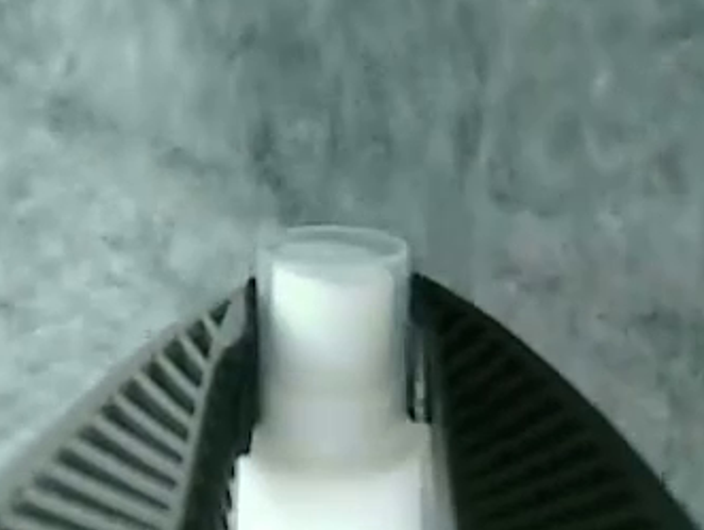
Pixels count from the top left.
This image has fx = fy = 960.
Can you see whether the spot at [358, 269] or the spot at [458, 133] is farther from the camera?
the spot at [458, 133]
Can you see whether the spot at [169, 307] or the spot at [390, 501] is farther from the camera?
the spot at [169, 307]
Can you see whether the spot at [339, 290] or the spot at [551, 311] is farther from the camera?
the spot at [551, 311]
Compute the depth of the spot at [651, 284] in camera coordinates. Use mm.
149 millimetres
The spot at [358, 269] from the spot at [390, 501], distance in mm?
32 millimetres
